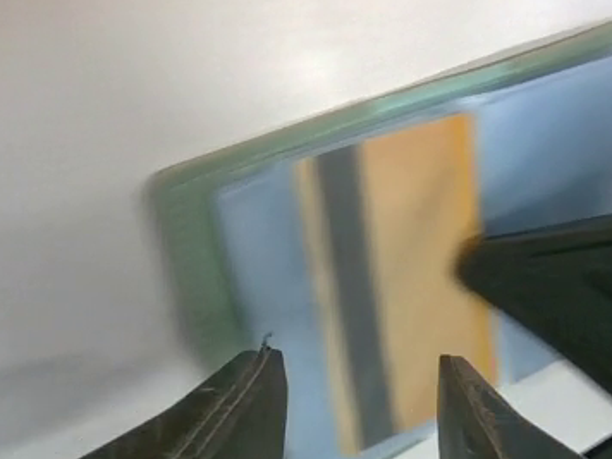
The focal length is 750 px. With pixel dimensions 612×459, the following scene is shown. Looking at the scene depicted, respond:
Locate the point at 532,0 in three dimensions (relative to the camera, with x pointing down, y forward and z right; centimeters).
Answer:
(-6.2, 20.2, 6.2)

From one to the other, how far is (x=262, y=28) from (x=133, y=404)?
89 millimetres

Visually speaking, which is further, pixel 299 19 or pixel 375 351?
pixel 375 351

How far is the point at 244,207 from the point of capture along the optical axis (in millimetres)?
173

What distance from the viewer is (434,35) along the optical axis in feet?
0.618

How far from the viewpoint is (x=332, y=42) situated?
17.4 cm

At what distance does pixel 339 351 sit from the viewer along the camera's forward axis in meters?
0.201

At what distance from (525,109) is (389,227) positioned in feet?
0.181

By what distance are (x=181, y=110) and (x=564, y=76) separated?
4.68 inches

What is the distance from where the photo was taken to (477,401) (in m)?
0.107

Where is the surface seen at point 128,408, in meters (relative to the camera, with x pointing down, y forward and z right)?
(0.041, 0.172, -0.040)

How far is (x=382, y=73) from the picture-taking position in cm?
18.3

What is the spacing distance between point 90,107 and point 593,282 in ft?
0.412

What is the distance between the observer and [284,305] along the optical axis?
18.6 cm

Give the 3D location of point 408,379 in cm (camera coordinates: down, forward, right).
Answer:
(4.5, 21.9, 3.1)

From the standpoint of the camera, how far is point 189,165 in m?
0.164

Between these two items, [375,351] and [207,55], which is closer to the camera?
[207,55]

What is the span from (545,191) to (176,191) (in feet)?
0.394

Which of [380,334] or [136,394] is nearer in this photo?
[136,394]

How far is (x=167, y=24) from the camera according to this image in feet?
0.504

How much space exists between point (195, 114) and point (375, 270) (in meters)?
0.067
